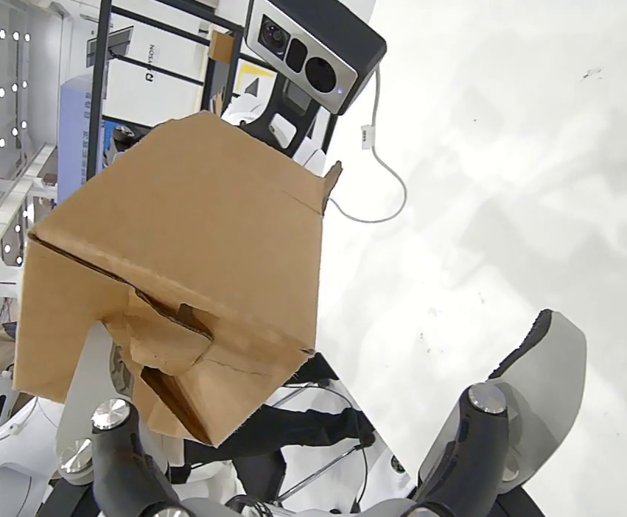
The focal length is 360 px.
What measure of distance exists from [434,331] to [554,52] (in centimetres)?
30.9

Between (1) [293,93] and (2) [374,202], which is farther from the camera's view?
(2) [374,202]

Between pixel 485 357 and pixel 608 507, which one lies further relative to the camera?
pixel 485 357

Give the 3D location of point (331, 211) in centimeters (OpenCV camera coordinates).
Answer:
(2.0, -7.9, 64.7)

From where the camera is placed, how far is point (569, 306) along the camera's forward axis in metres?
0.299

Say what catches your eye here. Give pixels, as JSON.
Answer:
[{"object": "carton", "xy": [184, 262]}]

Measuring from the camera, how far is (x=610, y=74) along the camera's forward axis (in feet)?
0.949

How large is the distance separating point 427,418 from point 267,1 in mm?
431

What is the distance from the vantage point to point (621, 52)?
0.930ft

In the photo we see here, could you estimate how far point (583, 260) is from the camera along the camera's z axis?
294mm

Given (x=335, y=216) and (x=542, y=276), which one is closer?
(x=542, y=276)

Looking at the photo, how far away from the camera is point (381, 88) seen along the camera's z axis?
548 mm

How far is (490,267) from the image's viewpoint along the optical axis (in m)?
0.371

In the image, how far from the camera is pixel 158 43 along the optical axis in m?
3.499

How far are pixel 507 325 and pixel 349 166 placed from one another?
36.9 centimetres

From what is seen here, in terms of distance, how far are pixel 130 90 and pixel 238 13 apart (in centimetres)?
128.2

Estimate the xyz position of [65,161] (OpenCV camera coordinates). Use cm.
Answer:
(-335.5, -127.8, 481.4)

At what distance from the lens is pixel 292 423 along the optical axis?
1.059 metres
